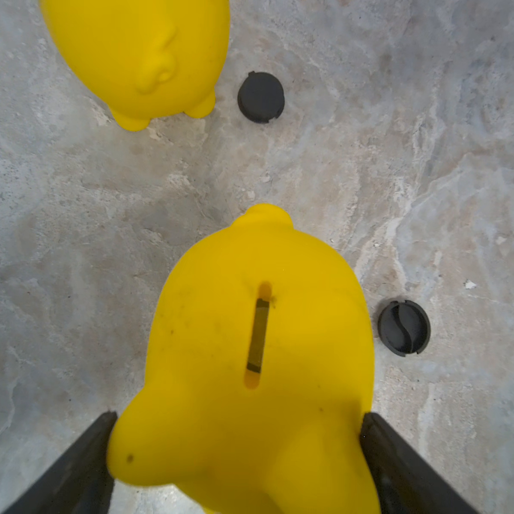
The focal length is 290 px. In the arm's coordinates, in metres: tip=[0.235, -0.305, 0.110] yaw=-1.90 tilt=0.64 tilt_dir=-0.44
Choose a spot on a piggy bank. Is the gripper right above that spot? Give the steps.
Piggy bank: pixel (144, 50)
Spot straight below the gripper: (242, 424)
Error right in the image ≈ -0.043 m
Error up in the image ≈ 0.145 m
Image right, in the arm's axes = (cos(yaw), sin(yaw)) = (cos(-1.90), sin(-1.90)) = (-0.323, -0.946)
Image up, in the arm's axes = (-sin(yaw), cos(yaw)) = (0.946, -0.323)
Move = error right * image right + error up * image up = -0.043 * (-0.323, -0.946) + 0.145 * (0.946, -0.323) = (0.151, -0.006) m
New position = tip + move = (0.235, -0.305) + (0.151, -0.006) = (0.386, -0.311) m
Length of the move = sqrt(0.151^2 + (-0.006)^2) = 0.151 m
Lined up (within 0.02 m)? 0.151 >= 0.02, so no
